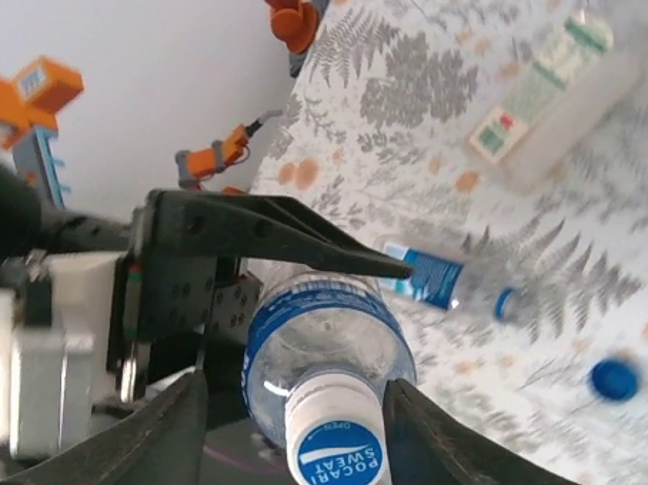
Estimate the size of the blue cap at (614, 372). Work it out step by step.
Physical size ~ 2.9 cm
Edges: (614, 358), (614, 400)
Size in pixels = 400 - 358 = 42 px
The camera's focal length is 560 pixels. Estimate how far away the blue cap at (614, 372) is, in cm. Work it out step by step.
Distance = focal length * physical size / size in pixels = 560 * 2.9 / 42 = 38.7 cm
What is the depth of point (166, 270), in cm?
22.3
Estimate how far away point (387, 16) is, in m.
0.638
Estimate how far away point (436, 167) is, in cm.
55.3
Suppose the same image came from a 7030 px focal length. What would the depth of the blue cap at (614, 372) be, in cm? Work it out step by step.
Distance = focal length * physical size / size in pixels = 7030 * 2.9 / 42 = 485.4 cm
